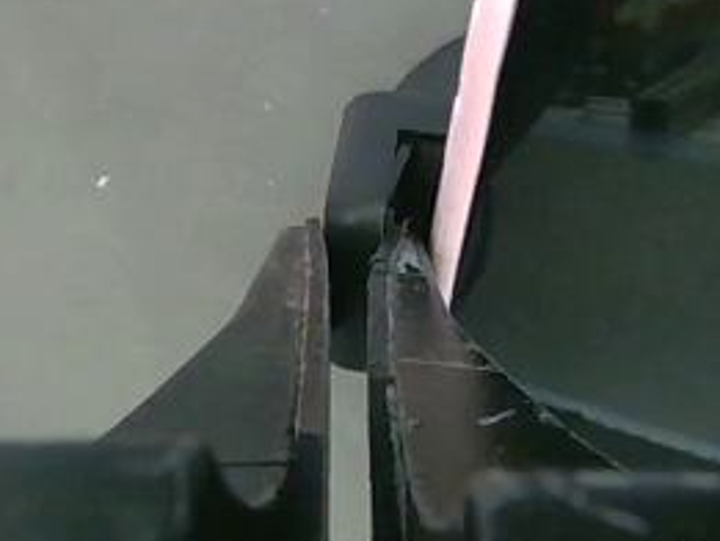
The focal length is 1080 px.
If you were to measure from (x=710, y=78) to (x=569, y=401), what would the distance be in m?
0.069

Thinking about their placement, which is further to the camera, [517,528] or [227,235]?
[227,235]

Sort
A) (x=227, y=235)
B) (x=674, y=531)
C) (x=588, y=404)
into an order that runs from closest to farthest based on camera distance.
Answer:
(x=674, y=531) < (x=588, y=404) < (x=227, y=235)

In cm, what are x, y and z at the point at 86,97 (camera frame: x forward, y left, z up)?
(38.0, 9.8, 6.2)

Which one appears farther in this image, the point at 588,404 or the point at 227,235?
the point at 227,235

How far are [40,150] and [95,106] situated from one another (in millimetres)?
25

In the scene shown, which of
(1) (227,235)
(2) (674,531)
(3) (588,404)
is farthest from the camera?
(1) (227,235)

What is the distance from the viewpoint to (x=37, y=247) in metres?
0.375

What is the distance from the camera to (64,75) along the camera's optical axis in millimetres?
382

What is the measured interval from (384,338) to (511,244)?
0.035 metres

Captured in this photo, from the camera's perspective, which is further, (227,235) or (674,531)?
(227,235)

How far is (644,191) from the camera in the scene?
0.401 ft

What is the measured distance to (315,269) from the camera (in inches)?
4.99

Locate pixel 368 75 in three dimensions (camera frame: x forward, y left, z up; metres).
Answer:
(0.365, -0.003, 0.067)

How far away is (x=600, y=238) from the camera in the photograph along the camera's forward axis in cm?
13.0

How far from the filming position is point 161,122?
1.228 ft

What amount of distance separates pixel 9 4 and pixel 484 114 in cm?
32.1

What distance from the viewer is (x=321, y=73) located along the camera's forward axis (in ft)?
1.206

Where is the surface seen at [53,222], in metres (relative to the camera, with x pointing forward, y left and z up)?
(0.375, 0.107, 0.017)

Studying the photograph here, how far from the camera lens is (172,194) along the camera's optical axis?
37.0cm

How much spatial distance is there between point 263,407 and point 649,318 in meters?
0.070

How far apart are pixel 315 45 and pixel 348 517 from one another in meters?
0.275

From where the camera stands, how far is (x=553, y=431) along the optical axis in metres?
0.083
